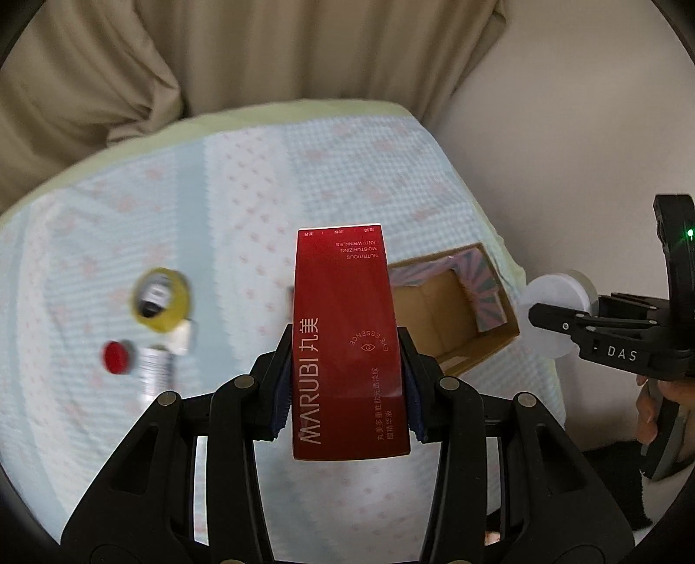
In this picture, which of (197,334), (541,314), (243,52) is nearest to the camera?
(541,314)

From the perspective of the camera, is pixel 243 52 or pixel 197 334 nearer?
pixel 197 334

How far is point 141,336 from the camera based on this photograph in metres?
0.32

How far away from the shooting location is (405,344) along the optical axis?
0.09 metres

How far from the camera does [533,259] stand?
618 millimetres

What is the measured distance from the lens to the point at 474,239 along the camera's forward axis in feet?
1.72

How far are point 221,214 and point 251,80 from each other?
41.4cm

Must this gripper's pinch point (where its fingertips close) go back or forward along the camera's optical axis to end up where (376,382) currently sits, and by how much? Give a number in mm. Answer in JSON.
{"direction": "back", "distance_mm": 47}

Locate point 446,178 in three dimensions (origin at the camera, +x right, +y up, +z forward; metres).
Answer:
(0.236, 0.215, 0.584)

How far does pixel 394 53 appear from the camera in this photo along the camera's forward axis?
597mm

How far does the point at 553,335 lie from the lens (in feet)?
0.45

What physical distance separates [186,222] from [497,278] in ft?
1.76

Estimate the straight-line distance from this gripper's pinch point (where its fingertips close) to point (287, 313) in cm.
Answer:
28.8

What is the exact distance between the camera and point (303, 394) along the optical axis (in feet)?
0.26

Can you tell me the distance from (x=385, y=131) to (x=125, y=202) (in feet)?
2.07

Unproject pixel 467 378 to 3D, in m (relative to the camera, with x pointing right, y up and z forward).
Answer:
(0.209, -0.193, 0.405)

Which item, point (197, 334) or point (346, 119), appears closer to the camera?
point (197, 334)

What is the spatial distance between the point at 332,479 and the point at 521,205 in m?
0.77

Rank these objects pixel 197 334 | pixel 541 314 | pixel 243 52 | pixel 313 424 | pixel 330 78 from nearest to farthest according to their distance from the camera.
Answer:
pixel 313 424, pixel 541 314, pixel 197 334, pixel 243 52, pixel 330 78

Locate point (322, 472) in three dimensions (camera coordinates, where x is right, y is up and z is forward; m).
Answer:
(-0.037, -0.301, 0.307)

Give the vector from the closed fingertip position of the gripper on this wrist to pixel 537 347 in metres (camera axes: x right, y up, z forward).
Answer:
(0.138, -0.023, 0.023)

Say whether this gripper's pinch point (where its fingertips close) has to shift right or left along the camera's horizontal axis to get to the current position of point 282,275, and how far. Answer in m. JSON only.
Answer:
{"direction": "left", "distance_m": 0.105}

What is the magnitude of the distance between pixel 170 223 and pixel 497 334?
59.9 cm

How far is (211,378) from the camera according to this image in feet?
1.09

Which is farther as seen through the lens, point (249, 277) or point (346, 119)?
point (346, 119)

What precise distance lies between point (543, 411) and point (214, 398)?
98mm

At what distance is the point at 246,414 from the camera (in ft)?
0.21
